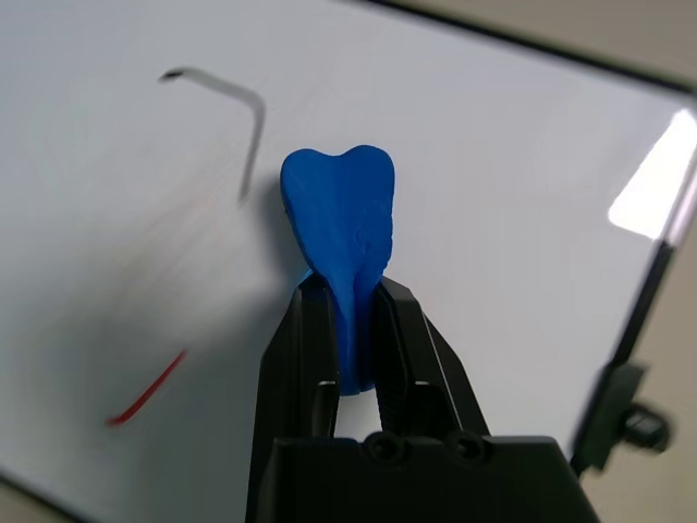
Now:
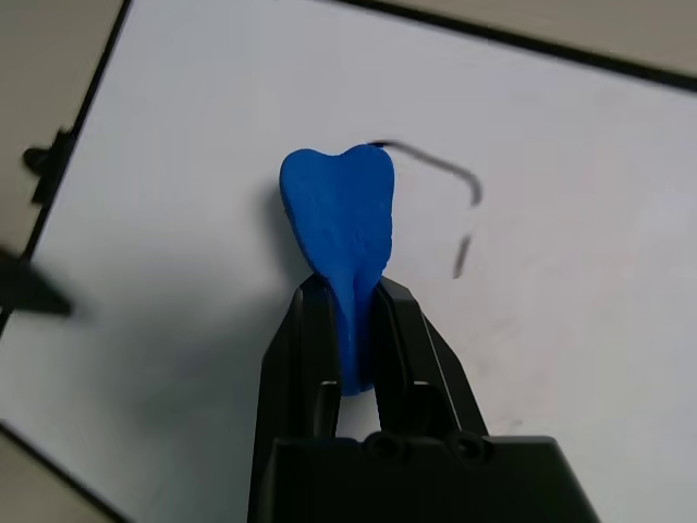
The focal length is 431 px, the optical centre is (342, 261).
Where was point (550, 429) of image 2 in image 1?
hidden
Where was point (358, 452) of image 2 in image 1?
on the gripper
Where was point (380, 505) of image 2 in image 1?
on the gripper
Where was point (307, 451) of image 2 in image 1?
on the gripper
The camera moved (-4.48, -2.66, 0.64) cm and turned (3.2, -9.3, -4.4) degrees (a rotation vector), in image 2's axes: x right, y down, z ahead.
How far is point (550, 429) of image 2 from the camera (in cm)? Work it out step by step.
In image 1: hidden, so can't triangulate
Depth by eye ~ 14.3 cm
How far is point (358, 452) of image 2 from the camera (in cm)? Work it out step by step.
In image 1: it moves with the camera, so can't triangulate
Depth by eye ~ 6.4 cm
